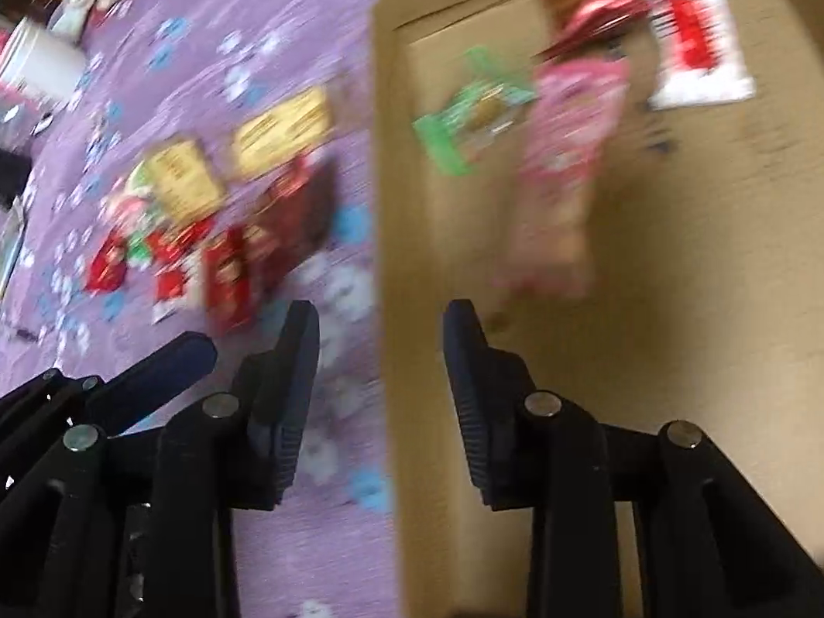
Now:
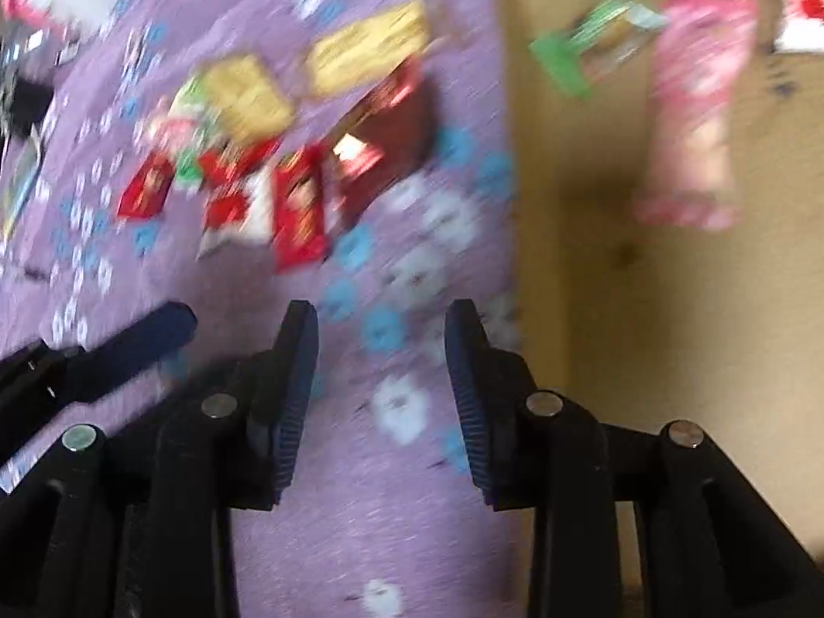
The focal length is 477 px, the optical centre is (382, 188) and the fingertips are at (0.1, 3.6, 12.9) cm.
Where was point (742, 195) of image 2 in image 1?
[599, 266]
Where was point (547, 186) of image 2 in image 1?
[427, 261]
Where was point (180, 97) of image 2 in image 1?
[133, 179]
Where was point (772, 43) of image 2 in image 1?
[648, 101]
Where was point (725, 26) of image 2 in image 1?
[591, 94]
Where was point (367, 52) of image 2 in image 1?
[279, 136]
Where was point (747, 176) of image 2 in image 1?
[611, 245]
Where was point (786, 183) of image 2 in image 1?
[658, 247]
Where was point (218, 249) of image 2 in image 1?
[167, 318]
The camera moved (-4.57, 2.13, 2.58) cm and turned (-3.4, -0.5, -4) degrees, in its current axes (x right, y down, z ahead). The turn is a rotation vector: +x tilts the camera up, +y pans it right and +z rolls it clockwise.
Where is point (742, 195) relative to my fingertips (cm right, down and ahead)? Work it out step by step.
Match in image 1: (599, 266)
Lens distortion: too large to triangulate
Depth ~ 13.7 cm
Right of the camera ~ 13.1 cm
Down from the camera ~ 0.3 cm
From the fingertips = (right, down, depth) - fingertips = (13.1, 0.3, 13.7) - (0.1, 3.6, 12.9) = (13.0, -3.3, 0.8) cm
Between the fingers? no
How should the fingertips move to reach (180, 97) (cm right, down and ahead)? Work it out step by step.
Match in image 1: (133, 179)
Lens distortion: too large to triangulate
Depth ~ 29.4 cm
Right of the camera ~ -13.4 cm
Down from the camera ~ -6.0 cm
From the fingertips = (right, down, depth) - fingertips = (-13.4, -6.0, 29.4) - (0.1, 3.6, 12.9) = (-13.5, -9.6, 16.5) cm
Between the fingers? no
